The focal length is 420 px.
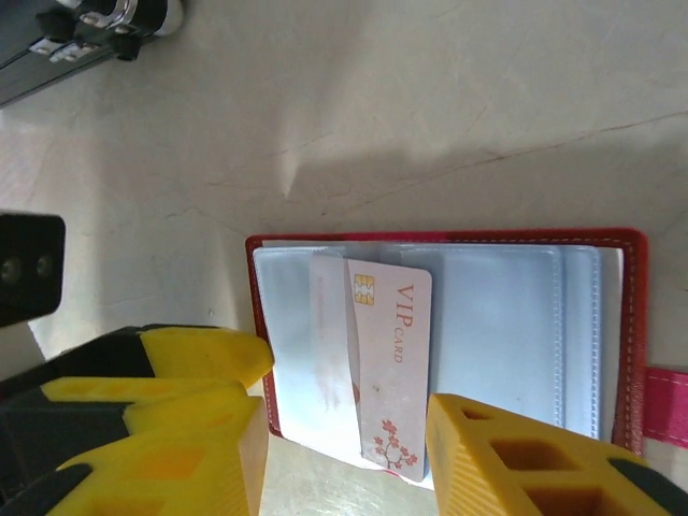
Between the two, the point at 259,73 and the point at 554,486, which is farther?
the point at 259,73

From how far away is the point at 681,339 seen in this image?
0.119 meters

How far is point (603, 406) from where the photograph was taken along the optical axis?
4.91 inches

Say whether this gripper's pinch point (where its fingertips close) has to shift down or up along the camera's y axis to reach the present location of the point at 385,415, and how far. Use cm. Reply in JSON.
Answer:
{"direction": "down", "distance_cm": 2.7}

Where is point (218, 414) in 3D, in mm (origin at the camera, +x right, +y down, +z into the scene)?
(-24, 30, 82)

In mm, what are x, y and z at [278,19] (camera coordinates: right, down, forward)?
(-27, -106, 186)

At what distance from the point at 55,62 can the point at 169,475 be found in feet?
0.882

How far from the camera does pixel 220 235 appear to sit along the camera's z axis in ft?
0.744

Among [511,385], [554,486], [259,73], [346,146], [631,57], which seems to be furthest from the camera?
[259,73]

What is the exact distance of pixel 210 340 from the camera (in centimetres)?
20.0

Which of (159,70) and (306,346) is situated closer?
(306,346)

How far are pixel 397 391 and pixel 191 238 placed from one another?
5.78 inches

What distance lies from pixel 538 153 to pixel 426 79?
0.048m

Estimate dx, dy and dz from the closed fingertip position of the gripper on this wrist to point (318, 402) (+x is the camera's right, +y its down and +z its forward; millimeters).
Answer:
(-10, 28, 92)

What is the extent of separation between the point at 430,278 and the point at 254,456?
0.089 metres

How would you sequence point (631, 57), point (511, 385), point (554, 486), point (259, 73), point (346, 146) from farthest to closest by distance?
point (259, 73) → point (346, 146) → point (511, 385) → point (631, 57) → point (554, 486)

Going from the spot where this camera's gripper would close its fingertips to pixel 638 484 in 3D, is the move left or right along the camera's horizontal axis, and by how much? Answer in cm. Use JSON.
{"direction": "right", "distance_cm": 3.9}

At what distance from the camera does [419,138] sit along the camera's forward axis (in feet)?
0.511

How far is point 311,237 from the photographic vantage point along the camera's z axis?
19.1 cm

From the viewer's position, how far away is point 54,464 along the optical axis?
0.117m

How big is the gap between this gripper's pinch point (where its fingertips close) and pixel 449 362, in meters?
0.068

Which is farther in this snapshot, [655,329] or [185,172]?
[185,172]

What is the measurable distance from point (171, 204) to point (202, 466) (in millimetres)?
210

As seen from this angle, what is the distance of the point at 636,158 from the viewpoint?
119 millimetres

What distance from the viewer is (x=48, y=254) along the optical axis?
174mm

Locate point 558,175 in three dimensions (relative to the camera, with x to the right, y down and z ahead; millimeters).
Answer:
(69, -26, 131)
